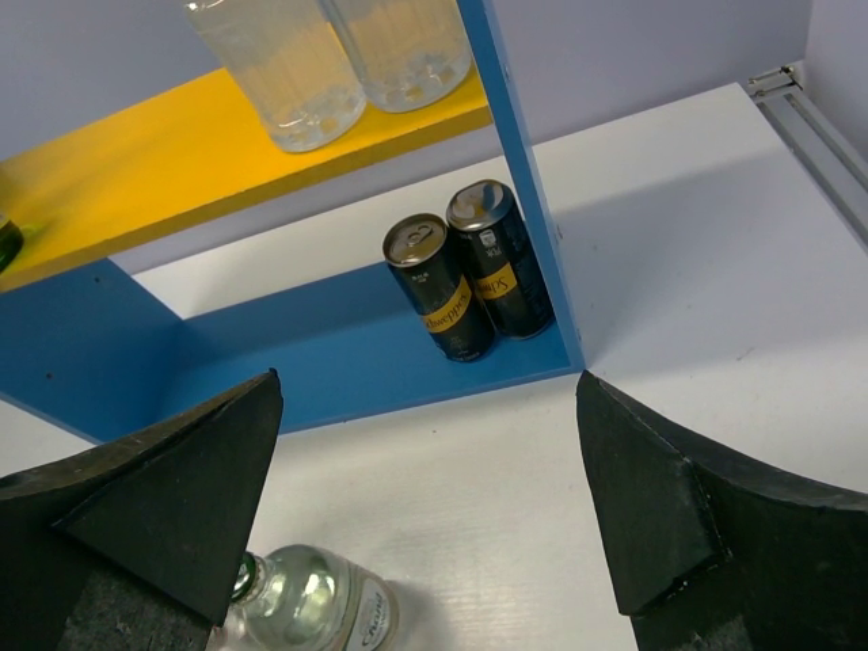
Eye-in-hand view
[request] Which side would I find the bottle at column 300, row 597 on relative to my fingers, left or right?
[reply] My answer: left.
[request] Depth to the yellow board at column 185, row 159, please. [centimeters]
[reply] That's 36.8 cm.
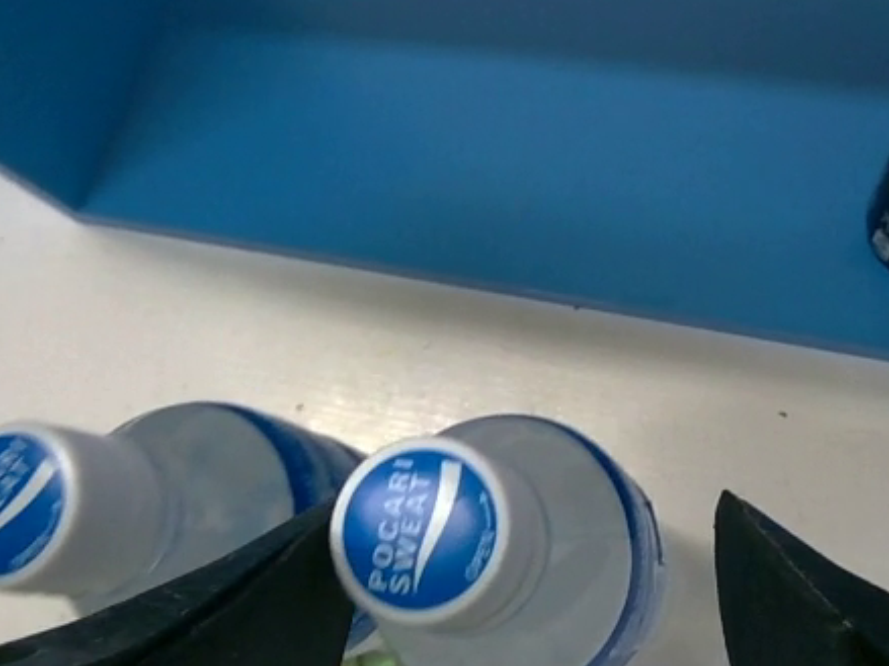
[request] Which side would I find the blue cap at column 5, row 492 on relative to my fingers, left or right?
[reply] My answer: left.
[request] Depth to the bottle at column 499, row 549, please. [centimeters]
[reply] That's 11.5 cm.
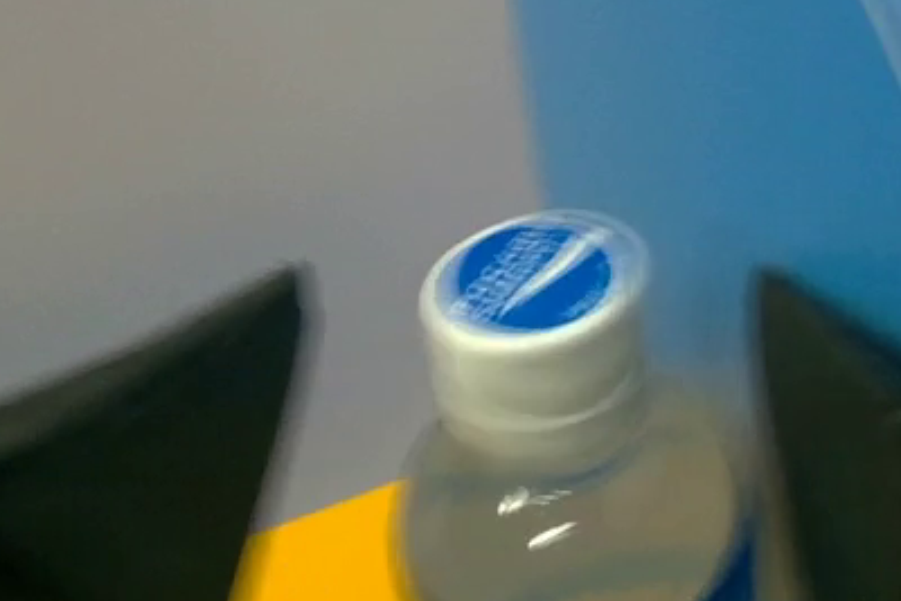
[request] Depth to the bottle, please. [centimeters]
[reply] That's 12.7 cm.
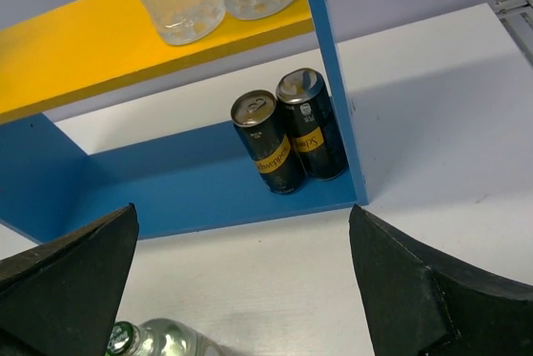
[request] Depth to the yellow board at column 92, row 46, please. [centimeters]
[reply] That's 37.7 cm.
